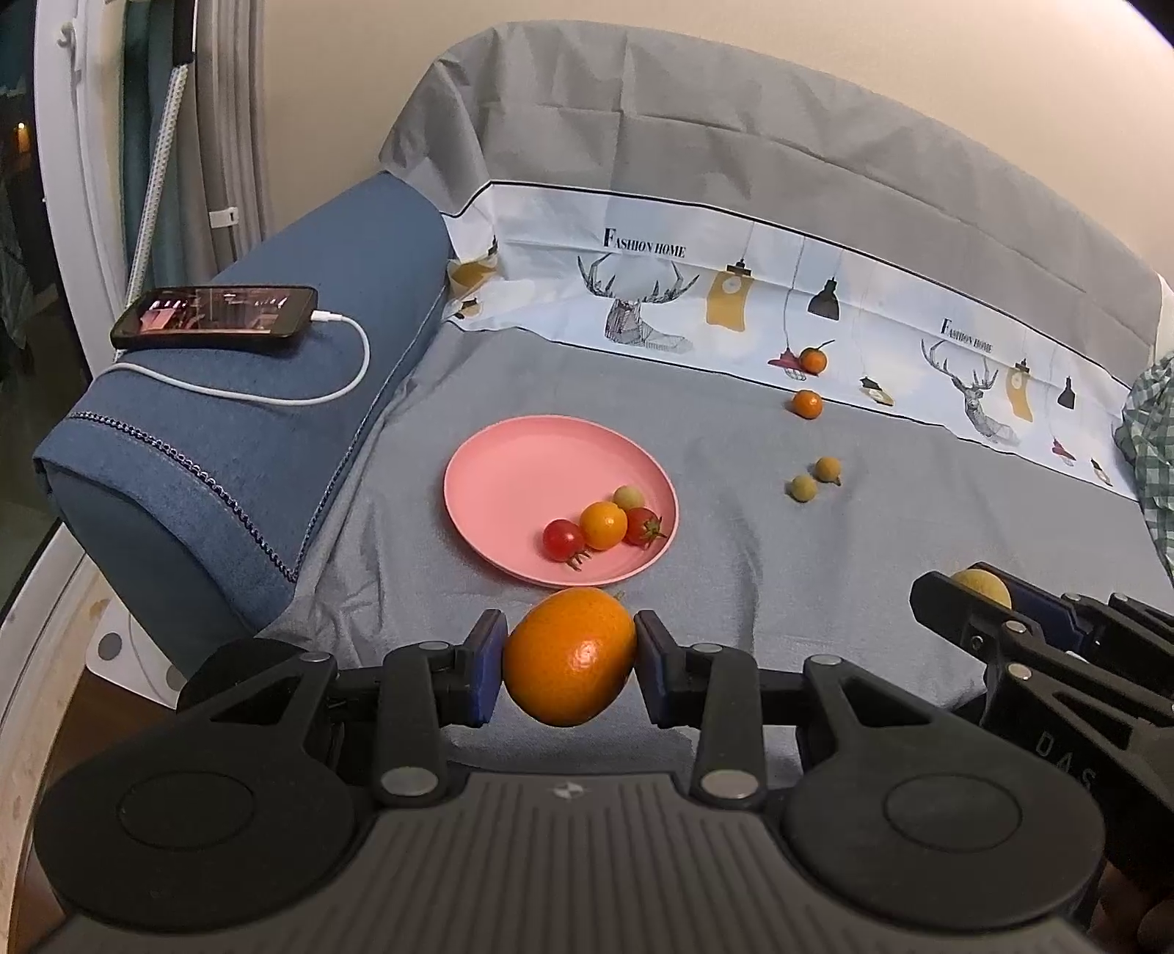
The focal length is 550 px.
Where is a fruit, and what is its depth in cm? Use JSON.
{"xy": [605, 525], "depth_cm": 42.8}
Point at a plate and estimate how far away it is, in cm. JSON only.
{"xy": [519, 475], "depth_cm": 48.6}
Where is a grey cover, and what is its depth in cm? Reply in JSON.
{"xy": [564, 104], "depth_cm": 62.8}
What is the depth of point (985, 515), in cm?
55.4
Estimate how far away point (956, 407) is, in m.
0.731
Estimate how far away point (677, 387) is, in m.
0.647
